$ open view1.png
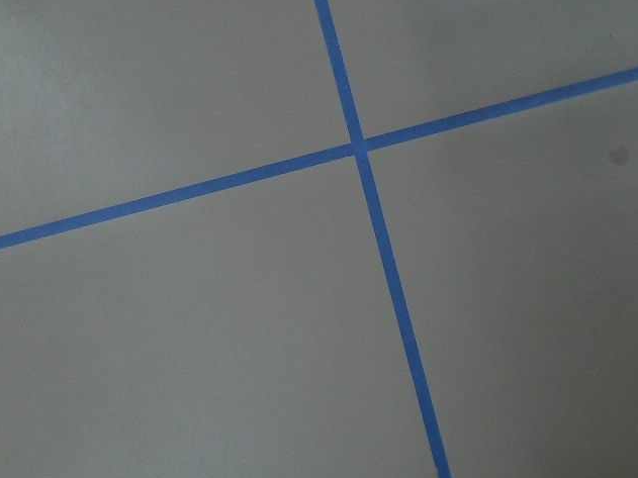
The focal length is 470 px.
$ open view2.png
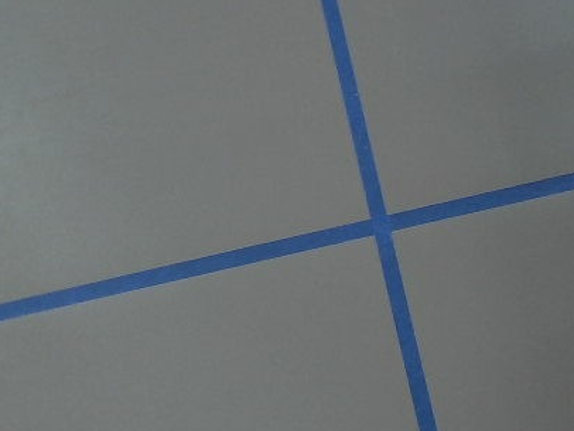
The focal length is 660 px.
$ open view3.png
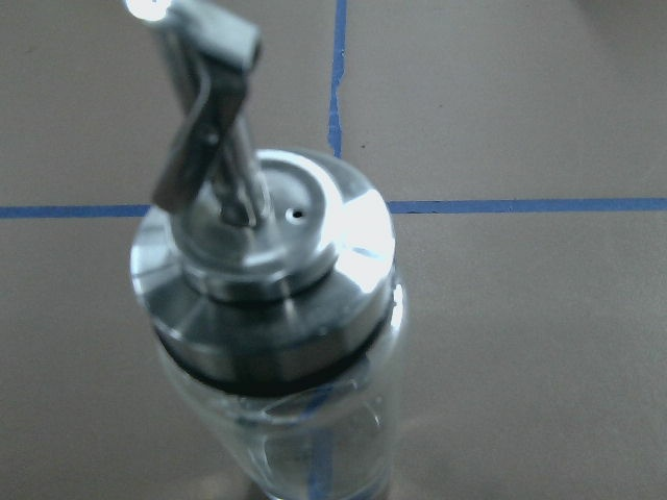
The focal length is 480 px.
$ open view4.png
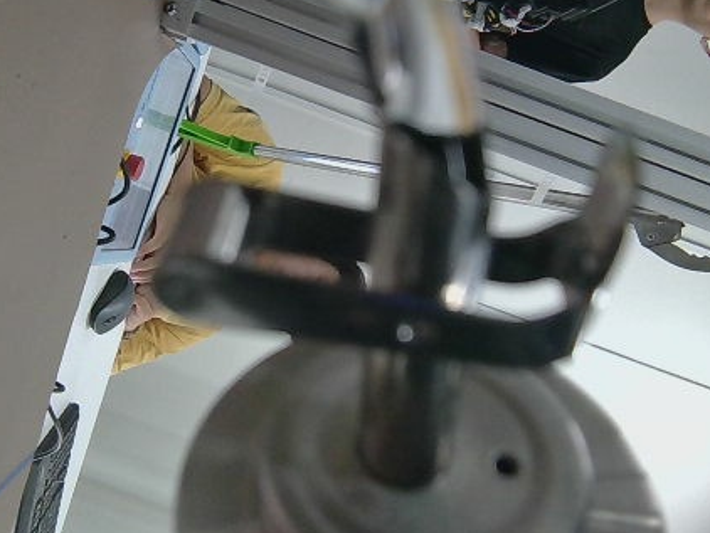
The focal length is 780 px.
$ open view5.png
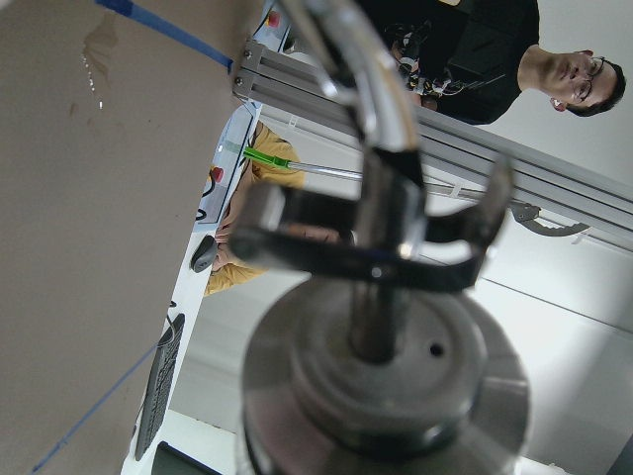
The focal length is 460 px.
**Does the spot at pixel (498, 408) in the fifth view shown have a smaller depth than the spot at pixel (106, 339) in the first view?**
yes

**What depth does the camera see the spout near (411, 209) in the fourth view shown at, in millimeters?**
131 mm

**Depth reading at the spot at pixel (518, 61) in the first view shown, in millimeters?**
358 mm

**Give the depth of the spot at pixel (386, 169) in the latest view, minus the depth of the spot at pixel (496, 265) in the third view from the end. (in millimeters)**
-156 mm

